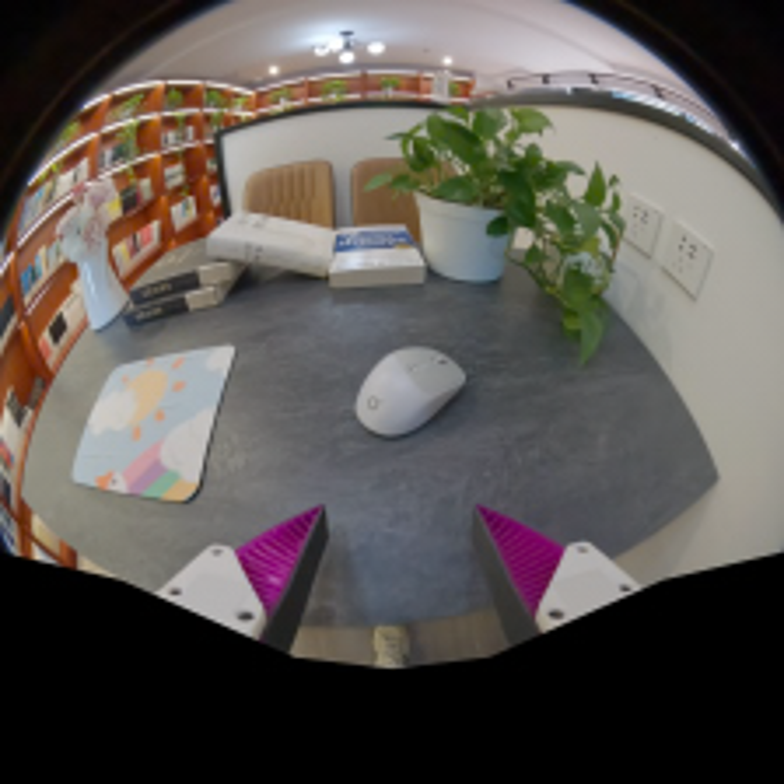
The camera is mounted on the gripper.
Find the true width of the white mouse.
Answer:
Best guess: 6.2cm.
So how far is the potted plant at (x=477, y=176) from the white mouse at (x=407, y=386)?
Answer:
About 25.9cm.
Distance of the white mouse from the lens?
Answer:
The camera is 24.9cm from the white mouse.
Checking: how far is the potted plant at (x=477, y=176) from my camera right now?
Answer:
It's about 27.8cm away.
